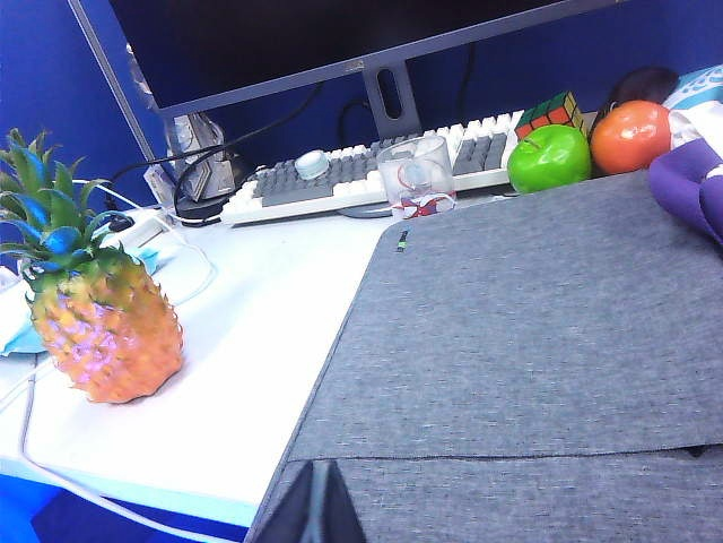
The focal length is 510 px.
<question>Please tell me the depth of the pineapple at (106, 322) as seen from the camera. Answer in millimetres. Roughly is fine. Say it as you would aloud.</question>
<answer>four hundred five millimetres</answer>
<question>The pineapple at (106, 322) sideways from the fingers: how far (millimetres)? Roughly is fine. Say it as you would aloud.</question>
<answer>left two hundred one millimetres</answer>
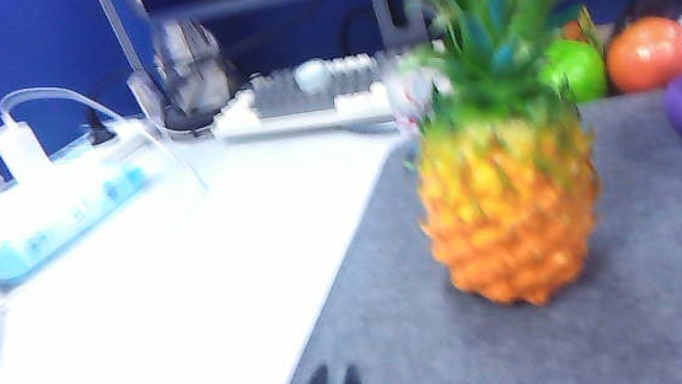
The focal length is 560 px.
<question>Please tell me the depth of the pineapple at (508, 176) as seen from the camera. Answer in millimetres. Roughly is fine. Say it as you would aloud.</question>
<answer>two hundred eighty-four millimetres</answer>
<question>The pineapple at (508, 176) sideways from the fingers: how far (millimetres)? Roughly is fine. Say it as you would aloud.</question>
<answer>right sixty-six millimetres</answer>
